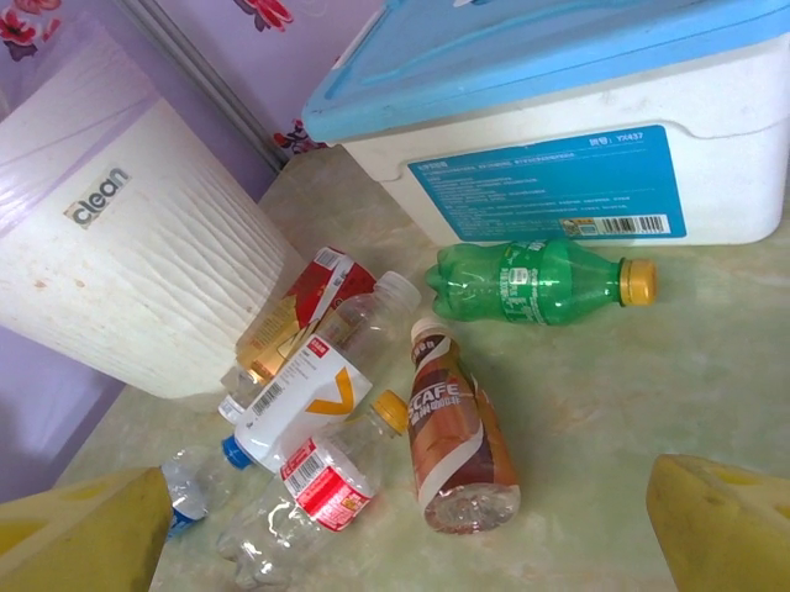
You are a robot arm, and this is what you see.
If the gripper moved left, as seen from its wrist camera, would that carry it toward the green bottle at (544,283)?
(A) no (B) yes
A
Quick one, camera's view: which side of the green bottle at (544,283) is farther from the gripper, left or right?
(A) left (B) right
B
